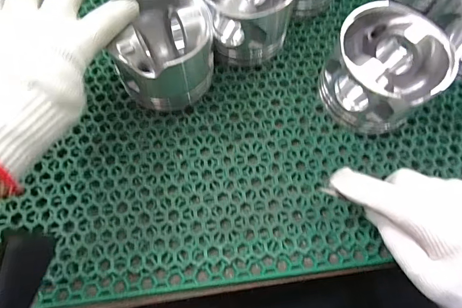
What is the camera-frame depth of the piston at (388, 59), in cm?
29.6
